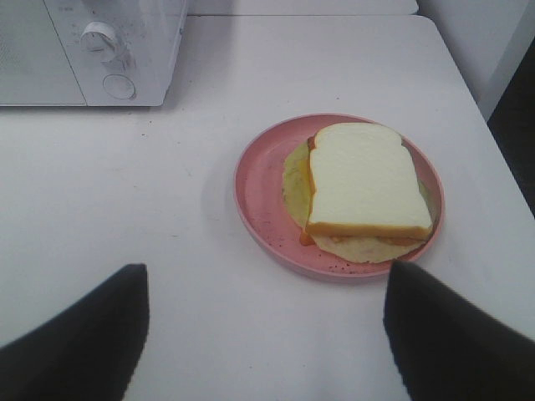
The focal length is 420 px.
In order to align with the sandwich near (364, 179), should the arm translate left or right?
Right
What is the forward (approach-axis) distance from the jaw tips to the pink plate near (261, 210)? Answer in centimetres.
29.0 centimeters
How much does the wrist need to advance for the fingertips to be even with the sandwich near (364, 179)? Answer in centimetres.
26.5 centimeters
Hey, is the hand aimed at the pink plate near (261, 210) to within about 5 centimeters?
No
